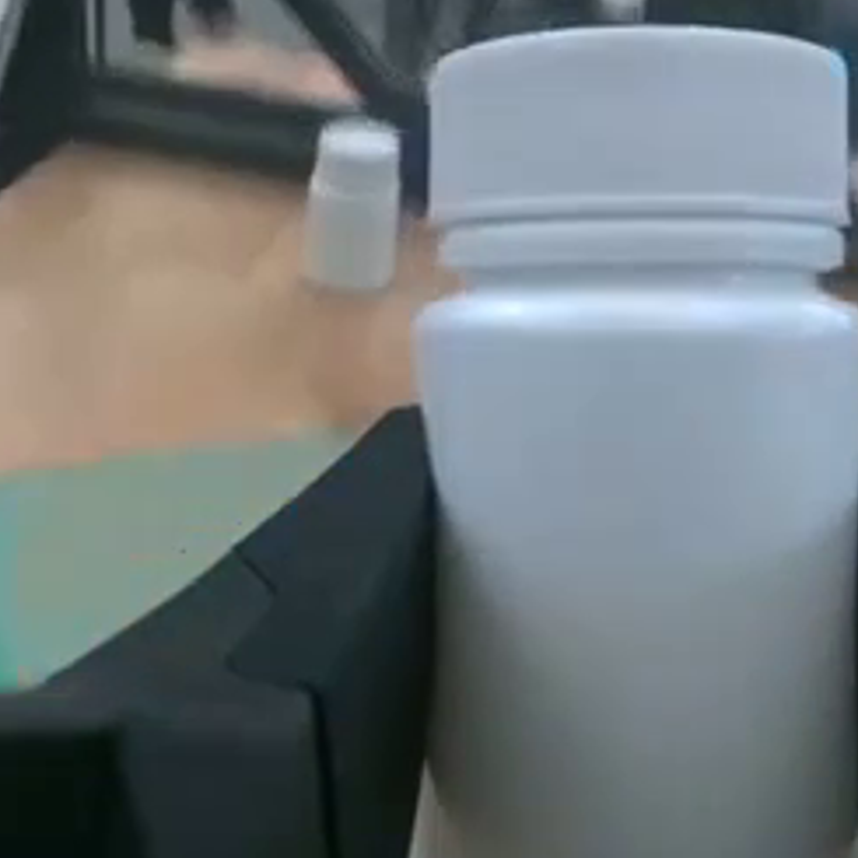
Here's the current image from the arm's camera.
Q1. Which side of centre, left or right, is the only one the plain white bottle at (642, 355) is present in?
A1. right

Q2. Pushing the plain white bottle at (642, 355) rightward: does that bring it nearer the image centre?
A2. no

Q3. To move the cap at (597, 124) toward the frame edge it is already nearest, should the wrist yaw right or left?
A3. left

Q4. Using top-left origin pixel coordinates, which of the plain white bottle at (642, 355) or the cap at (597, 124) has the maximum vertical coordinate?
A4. the plain white bottle

